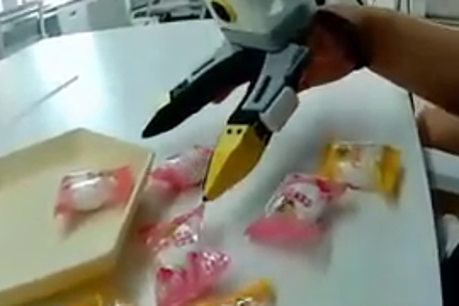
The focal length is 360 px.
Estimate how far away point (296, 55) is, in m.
0.264
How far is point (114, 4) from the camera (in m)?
3.279
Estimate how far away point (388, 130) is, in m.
0.338
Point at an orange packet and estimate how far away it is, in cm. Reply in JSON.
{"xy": [369, 167], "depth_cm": 25.6}
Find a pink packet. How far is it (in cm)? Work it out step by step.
Pixel: (298, 208)
Opposite edges: (275, 194), (322, 230)
Size in the image = sqrt((322 - 275)^2 + (230 - 194)^2) = 59 px
Real size ≈ 3.9 cm
Depth = focal length * real size / size in the image = 360 * 3.9 / 59 = 23.8 cm
